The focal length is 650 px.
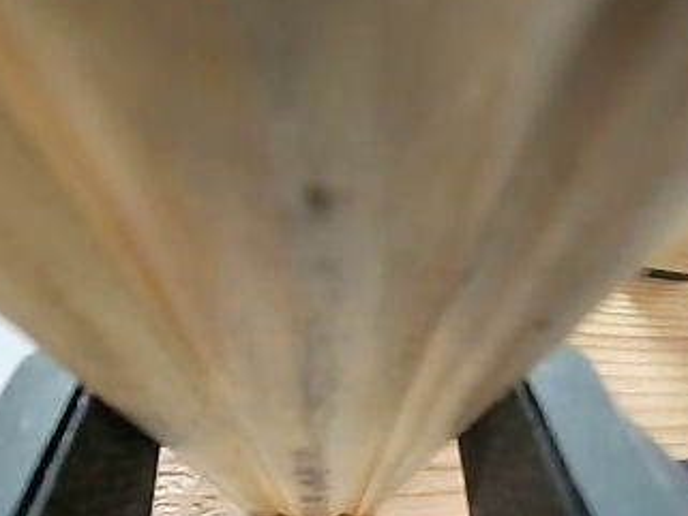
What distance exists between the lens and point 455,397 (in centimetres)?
7.1

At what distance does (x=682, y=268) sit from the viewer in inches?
9.35

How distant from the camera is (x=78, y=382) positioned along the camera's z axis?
6.7 cm

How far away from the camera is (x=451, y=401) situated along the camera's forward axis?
7.2 centimetres

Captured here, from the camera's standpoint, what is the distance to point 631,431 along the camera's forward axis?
0.216ft

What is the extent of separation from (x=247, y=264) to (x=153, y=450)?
0.04m

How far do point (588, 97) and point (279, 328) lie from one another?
0.101 feet

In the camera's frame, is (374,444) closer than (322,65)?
No

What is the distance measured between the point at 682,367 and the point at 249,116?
0.22 metres

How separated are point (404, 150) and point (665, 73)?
0.02 m

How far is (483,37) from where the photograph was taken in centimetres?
3.7

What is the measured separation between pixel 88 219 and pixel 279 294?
16 millimetres

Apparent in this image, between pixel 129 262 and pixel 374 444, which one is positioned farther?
pixel 374 444

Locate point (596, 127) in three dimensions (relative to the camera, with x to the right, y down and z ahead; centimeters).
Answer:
(1.7, -0.9, 4.4)

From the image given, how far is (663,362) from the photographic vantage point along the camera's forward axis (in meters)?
0.21

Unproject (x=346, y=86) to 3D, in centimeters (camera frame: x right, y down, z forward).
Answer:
(0.0, -1.0, 3.8)

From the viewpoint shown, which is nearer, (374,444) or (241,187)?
(241,187)

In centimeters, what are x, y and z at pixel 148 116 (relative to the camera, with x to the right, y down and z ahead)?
(-1.2, -0.8, 3.9)

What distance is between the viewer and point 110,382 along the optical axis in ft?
0.21

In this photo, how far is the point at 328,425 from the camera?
0.07 metres
